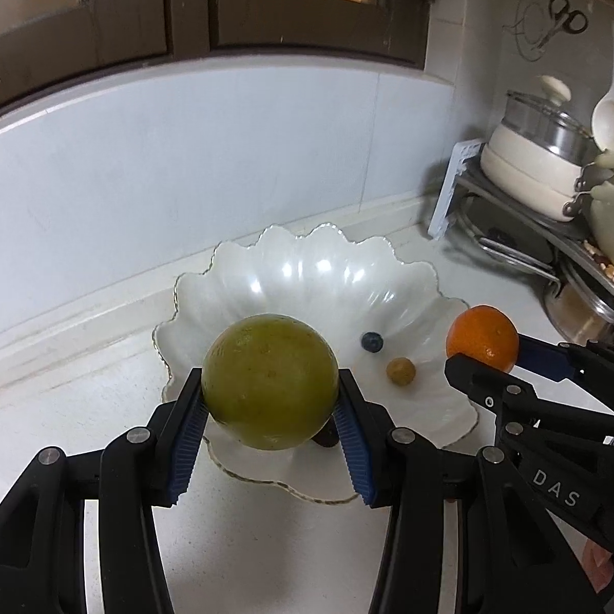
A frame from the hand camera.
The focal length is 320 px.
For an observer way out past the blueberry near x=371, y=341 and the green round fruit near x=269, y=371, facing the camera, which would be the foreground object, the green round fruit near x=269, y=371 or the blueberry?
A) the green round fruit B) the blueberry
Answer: B)
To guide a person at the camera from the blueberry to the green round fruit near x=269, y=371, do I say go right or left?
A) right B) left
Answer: B)
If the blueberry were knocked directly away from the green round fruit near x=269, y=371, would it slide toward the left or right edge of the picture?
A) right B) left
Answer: A)
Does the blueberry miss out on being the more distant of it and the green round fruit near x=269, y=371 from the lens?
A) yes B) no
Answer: B)
